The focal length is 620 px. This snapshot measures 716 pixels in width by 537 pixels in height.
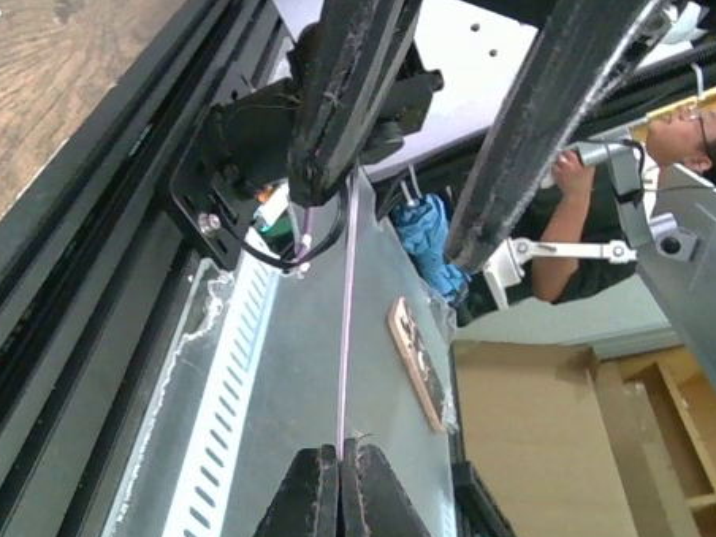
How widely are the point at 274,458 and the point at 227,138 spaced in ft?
0.677

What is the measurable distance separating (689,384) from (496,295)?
273.8cm

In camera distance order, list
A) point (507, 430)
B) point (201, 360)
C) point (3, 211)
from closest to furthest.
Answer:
point (3, 211), point (201, 360), point (507, 430)

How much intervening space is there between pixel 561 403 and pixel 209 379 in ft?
10.928

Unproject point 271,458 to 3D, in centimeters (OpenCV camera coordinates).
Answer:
(-5.1, 11.3, 36.9)

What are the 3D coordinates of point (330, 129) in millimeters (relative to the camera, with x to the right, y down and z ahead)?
(-4, -19, 84)

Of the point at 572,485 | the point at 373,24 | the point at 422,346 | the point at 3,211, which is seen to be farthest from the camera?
the point at 572,485

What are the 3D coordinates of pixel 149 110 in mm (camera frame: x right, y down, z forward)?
(-129, -98, 376)

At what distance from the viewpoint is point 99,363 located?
0.265 metres

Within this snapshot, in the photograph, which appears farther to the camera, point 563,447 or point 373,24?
point 563,447

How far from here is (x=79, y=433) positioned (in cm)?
24.3

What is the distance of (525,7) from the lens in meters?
0.137

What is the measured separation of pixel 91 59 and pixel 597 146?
0.599 meters

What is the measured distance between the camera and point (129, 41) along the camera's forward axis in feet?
1.228

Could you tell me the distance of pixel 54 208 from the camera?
275 mm

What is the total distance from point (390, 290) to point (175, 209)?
406 millimetres

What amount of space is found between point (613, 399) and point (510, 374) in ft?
1.970

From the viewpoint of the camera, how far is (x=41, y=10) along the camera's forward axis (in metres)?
0.306

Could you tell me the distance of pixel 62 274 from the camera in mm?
267

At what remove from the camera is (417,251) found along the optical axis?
85.6 centimetres

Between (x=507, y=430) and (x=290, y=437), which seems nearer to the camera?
(x=290, y=437)

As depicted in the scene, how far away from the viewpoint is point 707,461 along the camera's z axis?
329.7 cm

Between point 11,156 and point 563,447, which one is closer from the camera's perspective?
point 11,156
